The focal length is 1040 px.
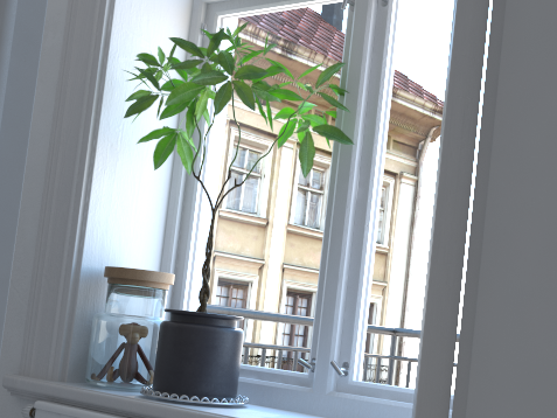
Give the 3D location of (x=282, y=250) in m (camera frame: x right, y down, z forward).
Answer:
(0.01, 0.12, 2.95)

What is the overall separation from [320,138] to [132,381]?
83cm

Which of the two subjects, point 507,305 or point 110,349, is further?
point 110,349

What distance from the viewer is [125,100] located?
9.45ft

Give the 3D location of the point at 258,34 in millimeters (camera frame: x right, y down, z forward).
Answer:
(-58, -525, 3153)

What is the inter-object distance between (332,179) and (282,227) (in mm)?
231

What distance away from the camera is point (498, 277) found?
112 cm

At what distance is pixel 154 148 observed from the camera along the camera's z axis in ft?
9.80

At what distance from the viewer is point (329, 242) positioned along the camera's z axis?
9.08 feet

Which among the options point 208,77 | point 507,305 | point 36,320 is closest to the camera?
point 507,305

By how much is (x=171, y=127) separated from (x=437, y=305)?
6.46ft

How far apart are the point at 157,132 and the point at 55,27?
50 cm

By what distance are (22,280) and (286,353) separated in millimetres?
849

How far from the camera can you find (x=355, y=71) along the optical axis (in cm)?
280

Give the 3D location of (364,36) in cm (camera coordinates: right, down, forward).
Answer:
(23, -46, 280)

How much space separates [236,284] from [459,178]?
1.92 metres

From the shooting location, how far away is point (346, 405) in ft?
8.67

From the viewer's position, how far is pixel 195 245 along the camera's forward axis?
3.19 m

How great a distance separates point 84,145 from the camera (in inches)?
119

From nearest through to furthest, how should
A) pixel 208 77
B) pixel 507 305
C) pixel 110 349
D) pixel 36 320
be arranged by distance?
pixel 507 305, pixel 208 77, pixel 110 349, pixel 36 320

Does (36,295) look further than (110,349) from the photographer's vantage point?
Yes

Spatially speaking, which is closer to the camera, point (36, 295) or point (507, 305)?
point (507, 305)

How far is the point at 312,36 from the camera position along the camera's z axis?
3003 millimetres
